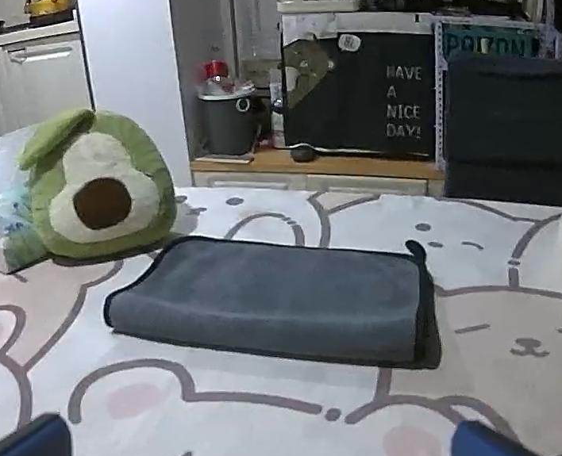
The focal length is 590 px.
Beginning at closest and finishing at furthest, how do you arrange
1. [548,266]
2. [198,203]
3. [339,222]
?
[548,266] → [339,222] → [198,203]

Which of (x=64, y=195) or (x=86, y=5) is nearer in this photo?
(x=64, y=195)

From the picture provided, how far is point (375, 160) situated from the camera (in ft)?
7.786

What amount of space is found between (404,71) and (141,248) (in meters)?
1.736

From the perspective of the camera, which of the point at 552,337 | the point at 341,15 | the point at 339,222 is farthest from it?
the point at 341,15

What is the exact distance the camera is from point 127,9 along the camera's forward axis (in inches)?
89.05

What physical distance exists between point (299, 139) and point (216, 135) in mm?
358

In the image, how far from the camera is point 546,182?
1329mm

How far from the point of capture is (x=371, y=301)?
0.551 meters

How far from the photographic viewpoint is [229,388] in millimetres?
472

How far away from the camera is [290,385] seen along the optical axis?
1.544ft

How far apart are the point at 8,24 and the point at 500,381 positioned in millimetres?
3129

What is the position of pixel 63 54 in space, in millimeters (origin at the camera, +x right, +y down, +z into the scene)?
(-958, -795, 2443)

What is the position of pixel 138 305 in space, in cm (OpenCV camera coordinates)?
(-13.4, 7.2, 54.2)

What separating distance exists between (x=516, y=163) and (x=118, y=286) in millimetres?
1033

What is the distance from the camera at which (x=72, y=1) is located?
2.390m

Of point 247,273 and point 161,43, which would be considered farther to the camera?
point 161,43

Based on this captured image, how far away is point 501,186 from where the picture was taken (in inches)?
53.56

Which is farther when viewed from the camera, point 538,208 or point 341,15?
point 341,15

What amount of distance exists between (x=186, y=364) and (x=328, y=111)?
1975mm

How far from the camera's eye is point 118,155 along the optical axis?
0.690 meters

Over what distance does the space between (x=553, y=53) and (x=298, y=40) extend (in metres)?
0.983

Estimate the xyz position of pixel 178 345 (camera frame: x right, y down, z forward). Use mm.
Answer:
(-94, 107, 528)
